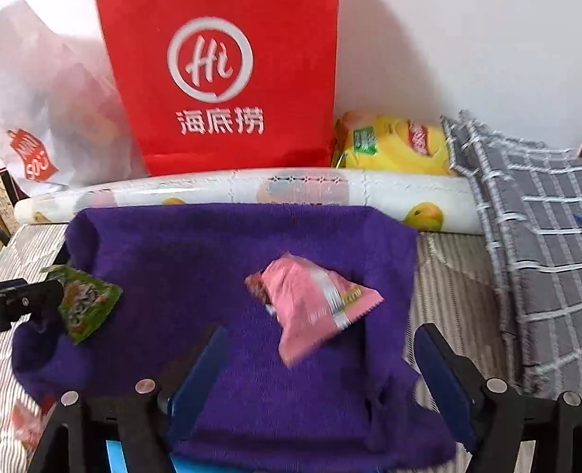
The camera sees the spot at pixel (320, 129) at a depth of 10.3 inches.
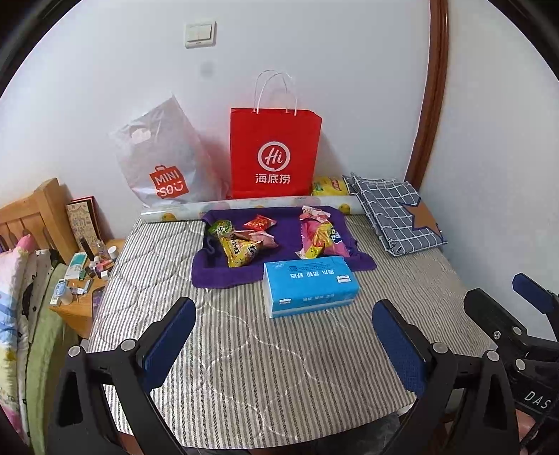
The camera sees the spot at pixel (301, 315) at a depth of 14.5 inches.
